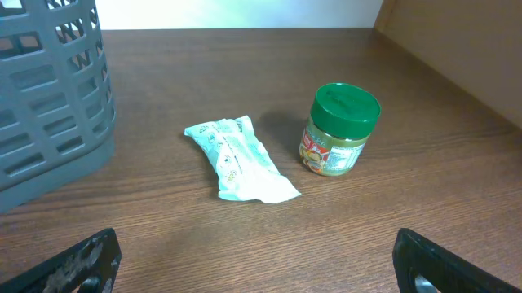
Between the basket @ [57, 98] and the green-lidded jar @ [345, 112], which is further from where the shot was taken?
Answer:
the green-lidded jar
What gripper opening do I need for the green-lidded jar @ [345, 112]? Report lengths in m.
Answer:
0.061 meters
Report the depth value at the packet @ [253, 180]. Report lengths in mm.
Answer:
253 millimeters
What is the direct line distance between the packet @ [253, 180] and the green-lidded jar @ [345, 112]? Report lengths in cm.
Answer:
10.8 centimeters
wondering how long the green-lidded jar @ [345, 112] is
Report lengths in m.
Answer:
0.099 meters
